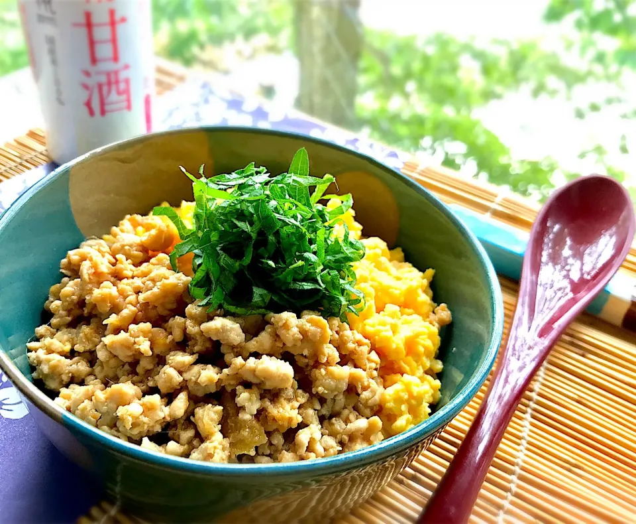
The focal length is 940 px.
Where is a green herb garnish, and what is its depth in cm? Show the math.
Location: (267, 243)
Edge pixels: (156, 207), (355, 275)
Size in the image = √((355 - 156)² + (275 - 207)²) = 210 px
Physical size ≈ 5.8 cm
Distance from the camera = focal length · physical size / size in the image = 940 · 5.8 / 210 = 26.0 cm
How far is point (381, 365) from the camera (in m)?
0.26
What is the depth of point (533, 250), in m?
0.31
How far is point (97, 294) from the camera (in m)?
0.26
